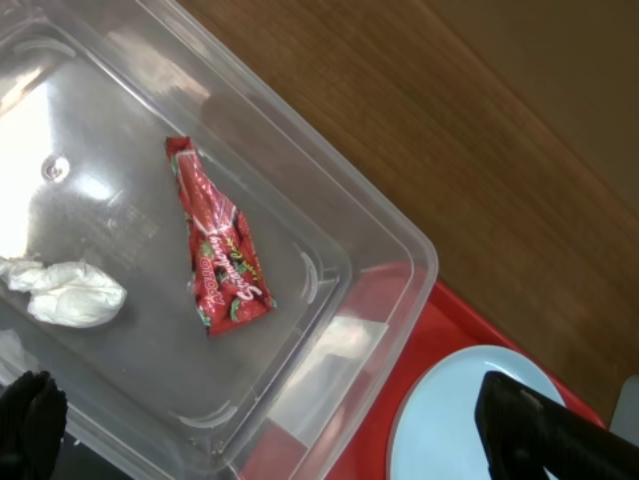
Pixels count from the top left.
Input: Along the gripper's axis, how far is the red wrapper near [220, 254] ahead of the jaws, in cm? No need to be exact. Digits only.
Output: 19
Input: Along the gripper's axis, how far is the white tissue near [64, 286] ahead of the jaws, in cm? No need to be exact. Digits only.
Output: 14
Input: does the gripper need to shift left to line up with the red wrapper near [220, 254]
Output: Yes
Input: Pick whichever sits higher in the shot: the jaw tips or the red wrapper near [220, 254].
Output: The red wrapper near [220, 254]
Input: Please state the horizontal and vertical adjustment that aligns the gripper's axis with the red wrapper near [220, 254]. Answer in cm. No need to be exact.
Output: 3 to the left and 7 down
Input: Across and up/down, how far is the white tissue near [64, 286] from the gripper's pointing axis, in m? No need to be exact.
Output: 0.12 to the left and 0.06 down
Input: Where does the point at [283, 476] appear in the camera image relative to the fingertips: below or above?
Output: Below
